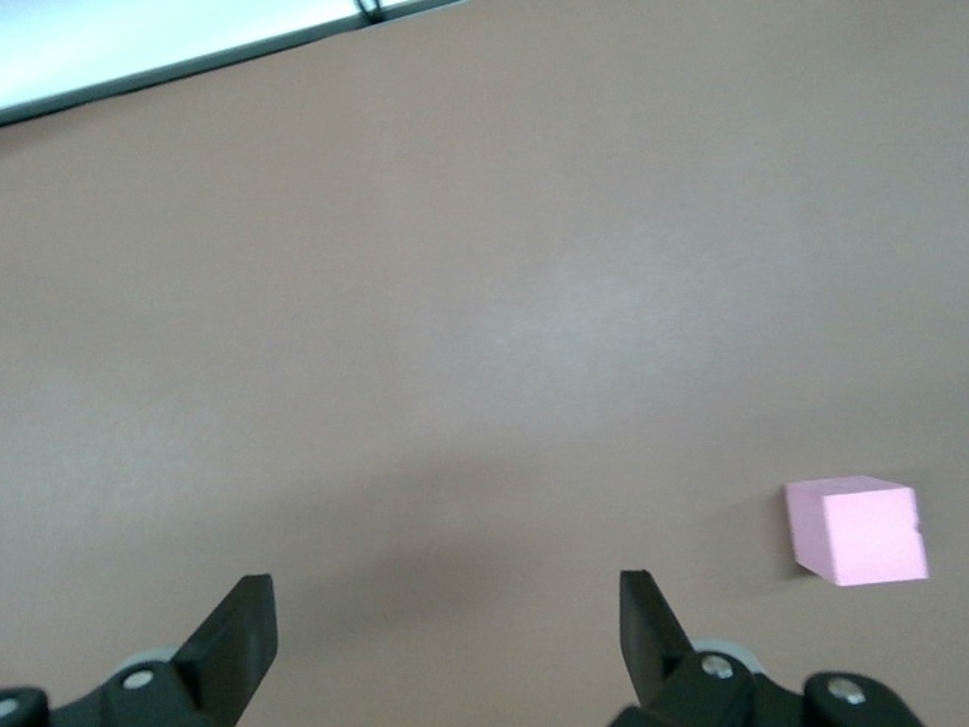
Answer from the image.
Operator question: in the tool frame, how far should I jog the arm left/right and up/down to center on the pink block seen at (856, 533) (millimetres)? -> right by 262 millimetres; down by 80 millimetres
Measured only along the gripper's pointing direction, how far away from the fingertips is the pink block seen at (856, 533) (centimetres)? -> 21.9 centimetres
